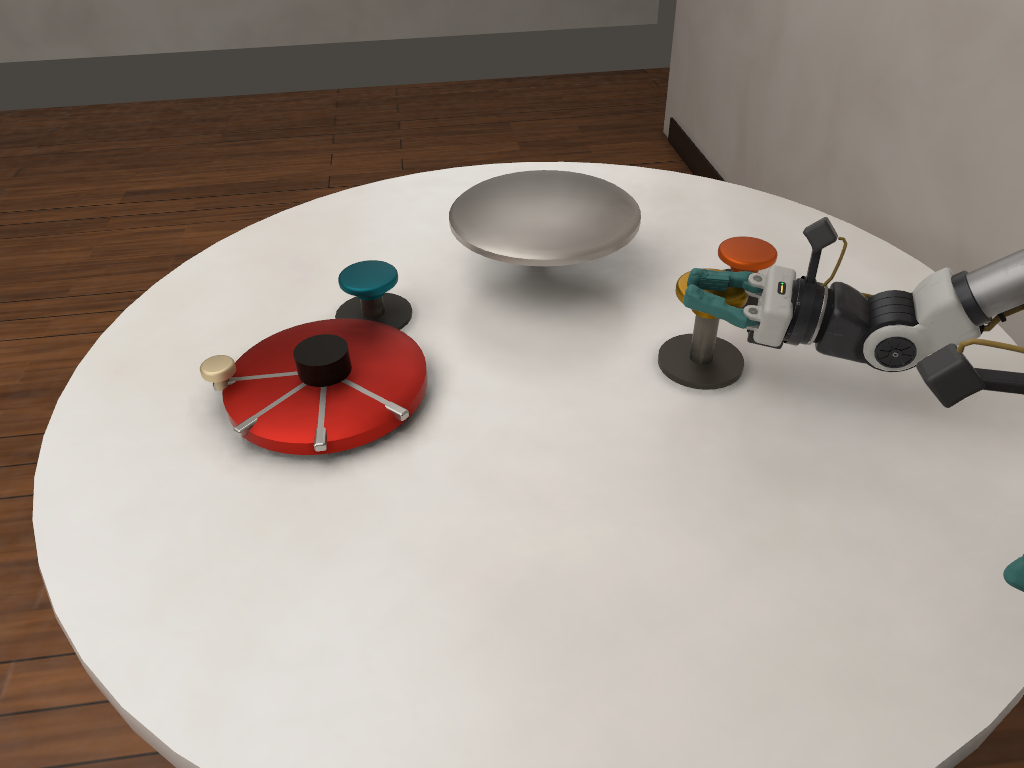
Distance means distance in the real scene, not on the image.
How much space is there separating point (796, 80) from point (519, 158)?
1278 millimetres

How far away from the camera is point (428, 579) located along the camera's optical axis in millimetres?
674

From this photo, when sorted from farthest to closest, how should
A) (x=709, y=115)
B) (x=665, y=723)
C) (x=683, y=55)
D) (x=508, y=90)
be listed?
(x=508, y=90) > (x=683, y=55) > (x=709, y=115) > (x=665, y=723)

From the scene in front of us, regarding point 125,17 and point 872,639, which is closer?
point 872,639

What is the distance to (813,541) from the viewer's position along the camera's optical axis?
69.8 centimetres

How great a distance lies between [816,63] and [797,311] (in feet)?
5.321

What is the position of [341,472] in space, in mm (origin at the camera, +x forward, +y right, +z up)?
(777, -168, -87)

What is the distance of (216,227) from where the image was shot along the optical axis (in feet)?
9.210

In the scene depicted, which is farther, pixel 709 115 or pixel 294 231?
pixel 709 115

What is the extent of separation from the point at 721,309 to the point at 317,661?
495 millimetres

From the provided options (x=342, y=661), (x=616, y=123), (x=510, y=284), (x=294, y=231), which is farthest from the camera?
(x=616, y=123)

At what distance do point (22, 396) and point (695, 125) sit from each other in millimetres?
2433

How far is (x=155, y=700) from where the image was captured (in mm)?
593

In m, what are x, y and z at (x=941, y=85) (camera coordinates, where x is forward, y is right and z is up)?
(1.610, 0.876, 0.609)

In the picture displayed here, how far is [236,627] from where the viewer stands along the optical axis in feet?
2.103

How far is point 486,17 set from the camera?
4.602 metres

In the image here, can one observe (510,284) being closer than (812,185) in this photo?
Yes

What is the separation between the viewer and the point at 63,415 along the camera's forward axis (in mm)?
853

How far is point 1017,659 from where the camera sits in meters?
0.605

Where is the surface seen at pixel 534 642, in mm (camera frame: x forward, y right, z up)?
(625, 18, -205)

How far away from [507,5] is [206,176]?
2308 mm

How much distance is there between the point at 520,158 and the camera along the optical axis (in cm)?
322.8

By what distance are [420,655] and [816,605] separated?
324 millimetres
